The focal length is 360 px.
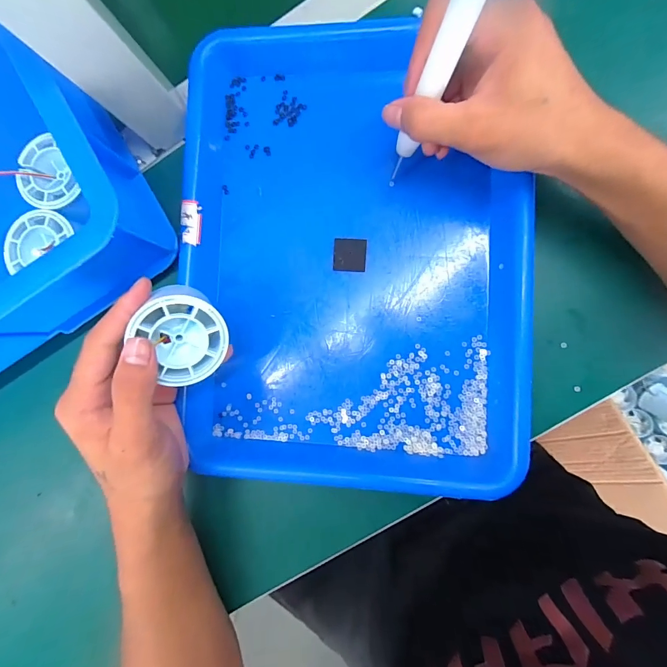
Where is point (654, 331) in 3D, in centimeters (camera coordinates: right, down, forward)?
(22.2, -0.2, 24.7)

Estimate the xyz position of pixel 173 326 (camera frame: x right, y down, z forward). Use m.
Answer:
(-0.100, -0.005, 0.224)

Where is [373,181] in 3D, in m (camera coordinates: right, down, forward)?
(0.032, -0.121, 0.278)

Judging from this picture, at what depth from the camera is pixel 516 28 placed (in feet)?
0.559

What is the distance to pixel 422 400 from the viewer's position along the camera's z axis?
0.895 feet

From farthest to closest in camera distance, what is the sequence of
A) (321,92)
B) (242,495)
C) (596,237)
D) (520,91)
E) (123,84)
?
1. (242,495)
2. (321,92)
3. (596,237)
4. (123,84)
5. (520,91)

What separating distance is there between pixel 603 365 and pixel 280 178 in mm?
281

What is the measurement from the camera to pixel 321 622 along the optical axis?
45.6 cm

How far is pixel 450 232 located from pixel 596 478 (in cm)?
58.0

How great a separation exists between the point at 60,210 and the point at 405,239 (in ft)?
0.826

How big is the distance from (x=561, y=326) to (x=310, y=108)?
0.258 m

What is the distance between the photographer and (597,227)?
0.821 ft

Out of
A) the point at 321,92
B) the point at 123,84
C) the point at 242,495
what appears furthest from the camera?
the point at 242,495

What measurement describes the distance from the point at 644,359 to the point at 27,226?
445 millimetres

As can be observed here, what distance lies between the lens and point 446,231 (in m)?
0.270

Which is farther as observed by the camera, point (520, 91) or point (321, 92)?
point (321, 92)

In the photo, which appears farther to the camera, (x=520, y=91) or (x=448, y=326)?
(x=448, y=326)

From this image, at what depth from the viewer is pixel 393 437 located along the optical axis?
0.905 feet

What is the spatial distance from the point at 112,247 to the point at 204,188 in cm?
8.4

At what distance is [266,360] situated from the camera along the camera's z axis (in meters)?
0.289

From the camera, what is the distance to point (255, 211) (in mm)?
286

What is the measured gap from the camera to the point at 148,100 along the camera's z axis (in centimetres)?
24.6
